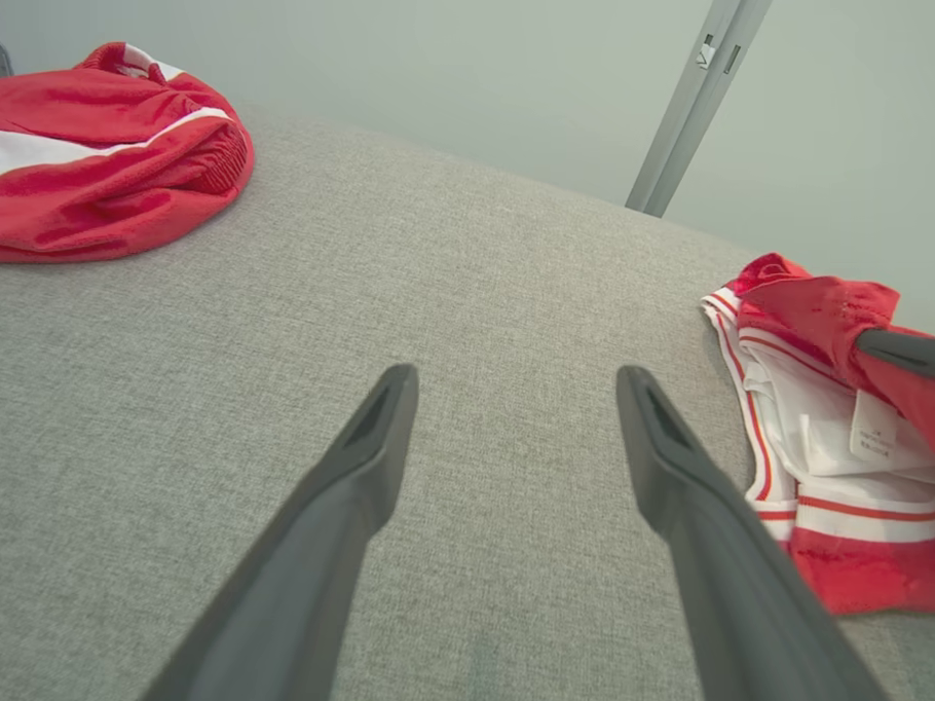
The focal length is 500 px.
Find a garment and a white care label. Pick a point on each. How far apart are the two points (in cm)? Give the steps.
Garment: pixel (65, 165), depth ≈ 24.0 cm
White care label: pixel (873, 430), depth ≈ 22.8 cm
Offset across the image ≈ 40.9 cm
Depth offset = 24.0 - 22.8 = 1.2 cm
Distance = √(offset across the image² + depth offset²) = √(40.9² + 1.2²) = 40.9 cm
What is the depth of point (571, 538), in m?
0.196
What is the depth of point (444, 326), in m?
0.259
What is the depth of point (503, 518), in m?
0.195
